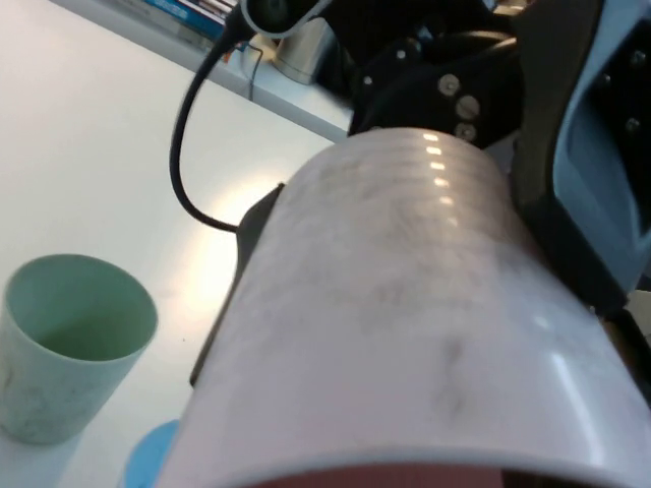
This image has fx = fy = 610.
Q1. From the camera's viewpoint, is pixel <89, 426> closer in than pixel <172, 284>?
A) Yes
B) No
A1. A

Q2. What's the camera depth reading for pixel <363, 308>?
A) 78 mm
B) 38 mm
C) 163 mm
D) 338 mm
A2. A

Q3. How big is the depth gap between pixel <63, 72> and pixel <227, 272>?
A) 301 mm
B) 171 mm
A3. B

